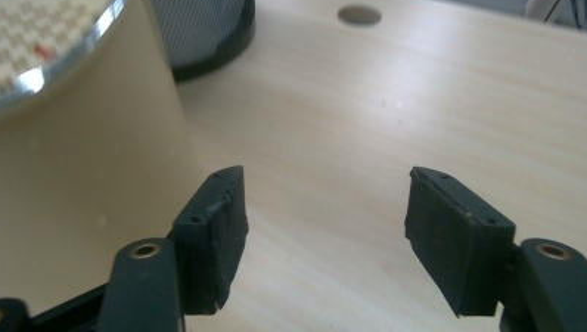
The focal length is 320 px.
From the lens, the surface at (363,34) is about 0.33 m away.
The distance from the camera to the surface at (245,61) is 0.31 m.
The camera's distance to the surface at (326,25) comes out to 0.34 m.
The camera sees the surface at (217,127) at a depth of 0.25 m.
